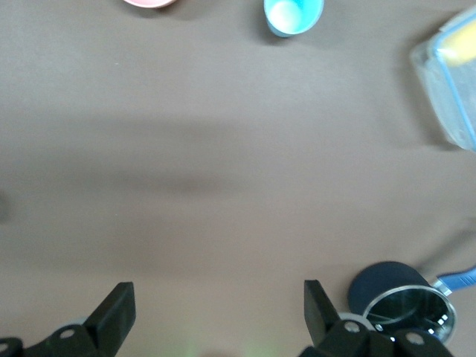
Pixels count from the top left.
hand-frame displacement to the pale grey-blue plastic cup @ [290, 18]: right 9.4 centimeters, up 28.0 centimeters and forward 32.3 centimeters
